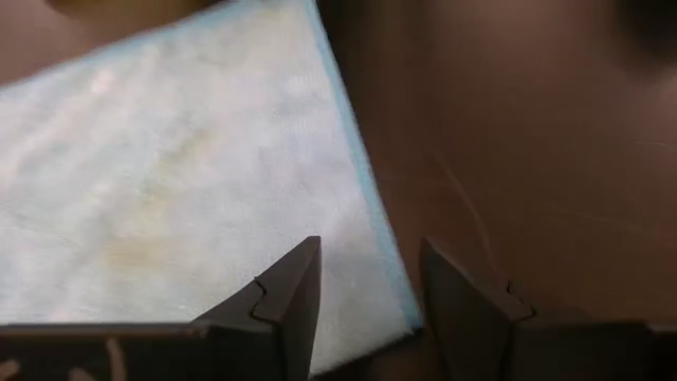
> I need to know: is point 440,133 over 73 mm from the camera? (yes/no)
yes
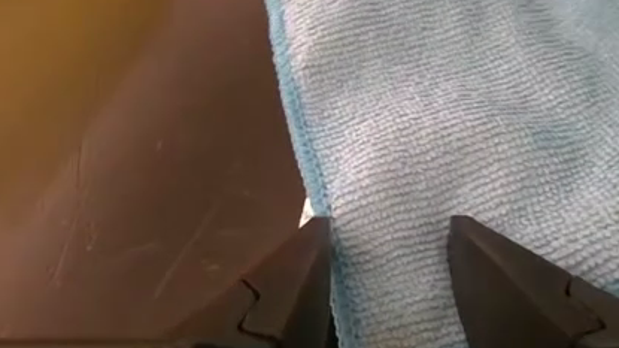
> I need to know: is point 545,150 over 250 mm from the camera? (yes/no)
no
